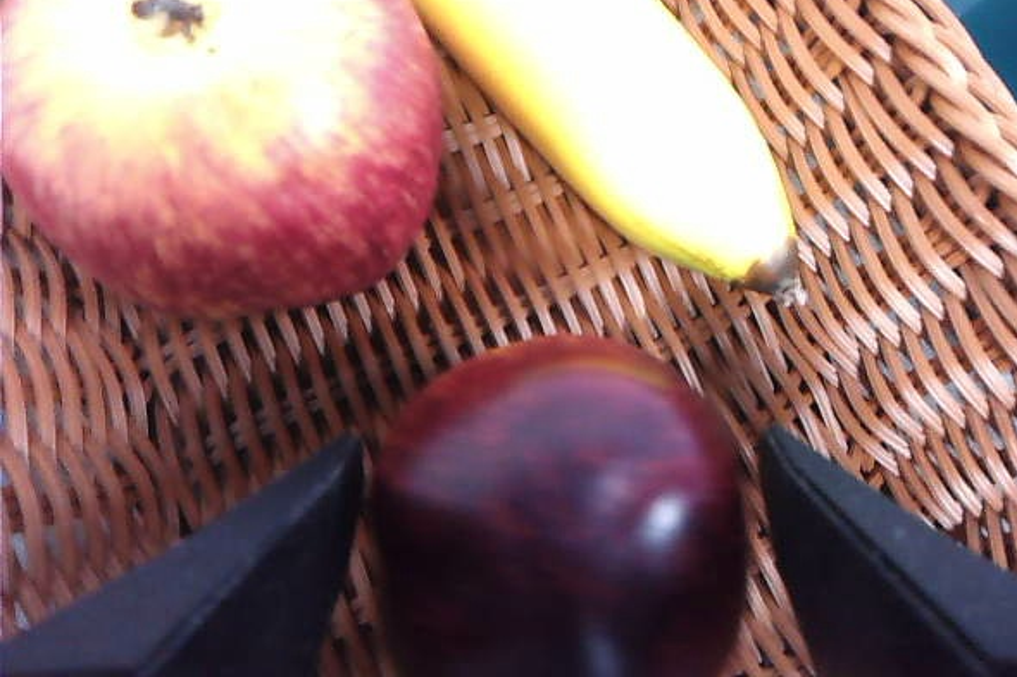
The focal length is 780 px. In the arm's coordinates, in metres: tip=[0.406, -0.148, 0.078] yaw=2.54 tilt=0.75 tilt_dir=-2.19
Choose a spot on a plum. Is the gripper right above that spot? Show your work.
Plum: at (561, 512)
Where the gripper would land: (571, 452)
Offset right in the picture ~ -0.001 m
Offset up in the picture ~ -0.011 m
Picture right, in the arm's axes = (cos(yaw), sin(yaw)) = (cos(2.54), sin(2.54)) = (-0.824, 0.566)
Picture up, in the arm's axes = (-sin(yaw), cos(yaw)) = (-0.566, -0.824)
Move = offset right * picture right + offset up * picture up = -0.001 * (-0.824, 0.566) + (-0.011) * (-0.566, -0.824) = (0.007, 0.008) m
Target = tip + move = (0.406, -0.148) + (0.007, 0.008) = (0.413, -0.140) m
Distance to move = sqrt(0.007**2 + 0.008**2) = 0.011 m
Lined up (within 0.02 m)? 0.011 < 0.02, so yes
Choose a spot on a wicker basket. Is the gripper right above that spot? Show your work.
Wicker basket: at (931, 266)
Where the gripper would land: (571, 452)
Offset right in the picture ~ 0.065 m
Offset up in the picture ~ 0.034 m
Picture right, in the arm's axes = (cos(yaw), sin(yaw)) = (cos(2.54), sin(2.54)) = (-0.824, 0.566)
Picture up, in the arm's axes = (-sin(yaw), cos(yaw)) = (-0.566, -0.824)
Move = offset right * picture right + offset up * picture up = 0.065 * (-0.824, 0.566) + 0.034 * (-0.566, -0.824) = (-0.073, 0.009) m
Target = tip + move = (0.406, -0.148) + (-0.073, 0.009) = (0.333, -0.139) m
Distance to move = sqrt((-0.073)**2 + 0.009**2) = 0.074 m
Lined up (within 0.02 m)? 0.074 >= 0.02, so no
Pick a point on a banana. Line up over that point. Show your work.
Banana: at (569, 76)
Where the gripper would land: (571, 452)
Offset right in the picture ~ 0.001 m
Offset up in the picture ~ 0.070 m
Picture right, in the arm's axes = (cos(yaw), sin(yaw)) = (cos(2.54), sin(2.54)) = (-0.824, 0.566)
Picture up, in the arm's axes = (-sin(yaw), cos(yaw)) = (-0.566, -0.824)
Move = offset right * picture right + offset up * picture up = 0.001 * (-0.824, 0.566) + 0.070 * (-0.566, -0.824) = (-0.040, -0.057) m
Target = tip + move = (0.406, -0.148) + (-0.040, -0.057) = (0.366, -0.205) m
Distance to move = sqrt((-0.040)**2 + (-0.057)**2) = 0.070 m
Lined up before moving (within 0.02 m)? 0.070 >= 0.02, so no
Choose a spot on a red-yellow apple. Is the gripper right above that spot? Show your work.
Red-yellow apple: at (216, 92)
Where the gripper would land: (571, 452)
Offset right in the picture ~ -0.050 m
Offset up in the picture ~ 0.046 m
Picture right, in the arm's axes = (cos(yaw), sin(yaw)) = (cos(2.54), sin(2.54)) = (-0.824, 0.566)
Picture up, in the arm's axes = (-sin(yaw), cos(yaw)) = (-0.566, -0.824)
Move = offset right * picture right + offset up * picture up = -0.050 * (-0.824, 0.566) + 0.046 * (-0.566, -0.824) = (0.015, -0.066) m
Target = tip + move = (0.406, -0.148) + (0.015, -0.066) = (0.421, -0.214) m
Distance to move = sqrt(0.015**2 + (-0.066)**2) = 0.068 m
Lined up (within 0.02 m)? 0.068 >= 0.02, so no
